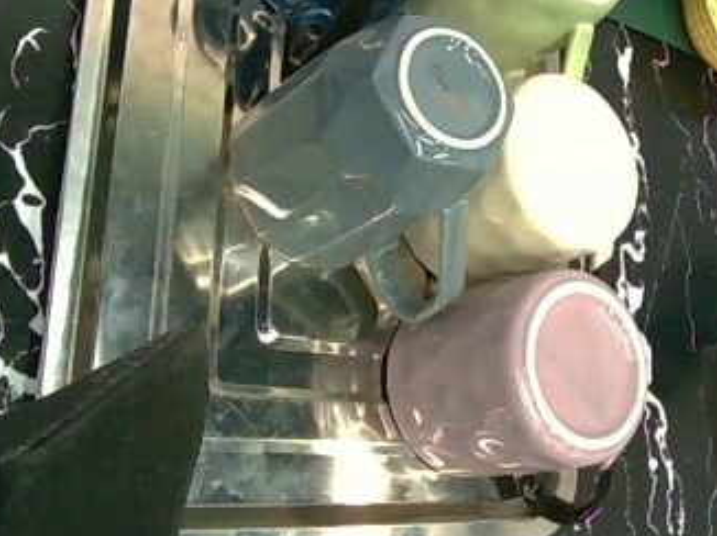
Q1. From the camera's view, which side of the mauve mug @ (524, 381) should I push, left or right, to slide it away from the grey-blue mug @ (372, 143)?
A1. Left.

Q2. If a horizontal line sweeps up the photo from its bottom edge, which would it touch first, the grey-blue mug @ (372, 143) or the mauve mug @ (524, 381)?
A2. The mauve mug.

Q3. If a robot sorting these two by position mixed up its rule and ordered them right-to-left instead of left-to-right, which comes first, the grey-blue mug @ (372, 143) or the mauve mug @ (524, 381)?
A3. The mauve mug.

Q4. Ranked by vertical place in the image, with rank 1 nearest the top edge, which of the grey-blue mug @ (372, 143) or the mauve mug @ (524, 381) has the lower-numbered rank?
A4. The grey-blue mug.

